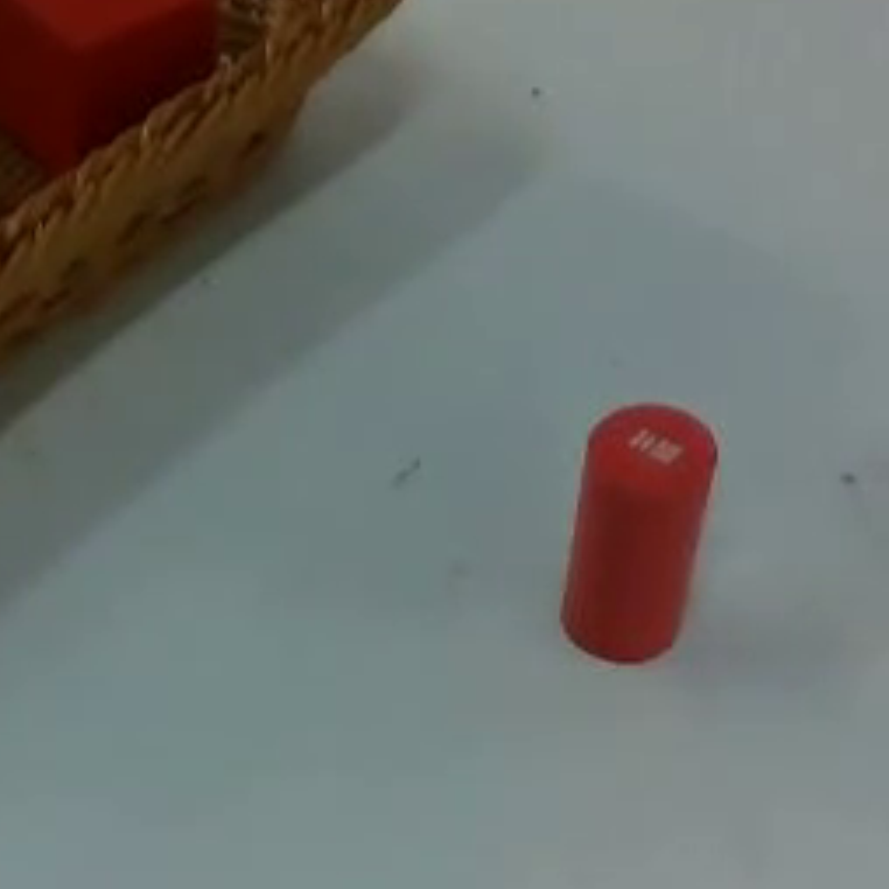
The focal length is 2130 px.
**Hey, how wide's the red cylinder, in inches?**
1.1 in.

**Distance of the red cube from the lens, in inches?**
22.9 in.

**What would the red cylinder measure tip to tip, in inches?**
2.6 in.

